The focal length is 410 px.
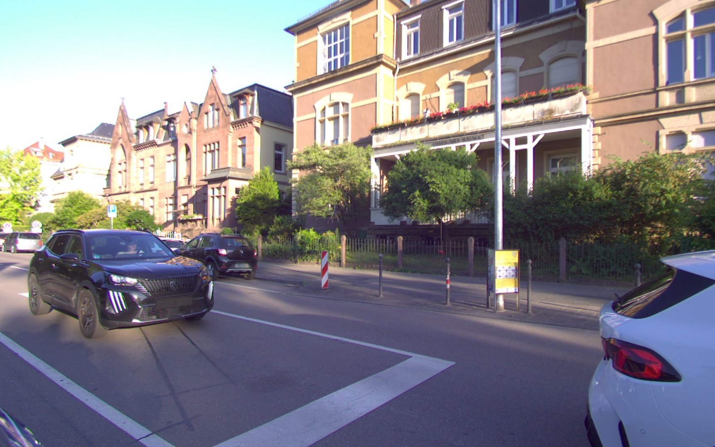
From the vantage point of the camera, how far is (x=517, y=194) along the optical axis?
14.7 metres

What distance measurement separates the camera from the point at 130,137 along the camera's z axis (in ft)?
144

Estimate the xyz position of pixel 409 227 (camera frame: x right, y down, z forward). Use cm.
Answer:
(256, 19, 2023)

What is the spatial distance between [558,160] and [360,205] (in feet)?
31.9

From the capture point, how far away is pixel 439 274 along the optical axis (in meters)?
15.0

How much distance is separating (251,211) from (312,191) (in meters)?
8.01

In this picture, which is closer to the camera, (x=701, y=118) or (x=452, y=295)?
(x=452, y=295)

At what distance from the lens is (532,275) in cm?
832

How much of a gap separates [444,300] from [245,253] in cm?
727

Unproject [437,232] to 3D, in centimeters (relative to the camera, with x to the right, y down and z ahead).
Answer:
(372, 40, 1928)

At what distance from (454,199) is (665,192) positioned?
595 cm

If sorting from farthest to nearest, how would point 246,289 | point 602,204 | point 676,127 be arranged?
point 676,127 > point 602,204 > point 246,289

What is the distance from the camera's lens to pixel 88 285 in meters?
5.84

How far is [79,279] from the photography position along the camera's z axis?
18.6 ft

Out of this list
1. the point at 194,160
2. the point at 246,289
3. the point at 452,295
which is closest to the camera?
the point at 452,295

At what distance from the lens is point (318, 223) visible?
82.7 ft

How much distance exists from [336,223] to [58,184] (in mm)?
58378

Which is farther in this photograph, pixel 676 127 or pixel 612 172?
pixel 676 127

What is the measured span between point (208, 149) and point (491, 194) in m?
26.5

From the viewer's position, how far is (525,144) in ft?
62.3

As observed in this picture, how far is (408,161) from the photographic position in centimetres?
1704

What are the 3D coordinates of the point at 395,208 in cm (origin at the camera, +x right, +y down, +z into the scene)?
(156, -59, 1701)

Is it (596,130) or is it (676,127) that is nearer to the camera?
(676,127)
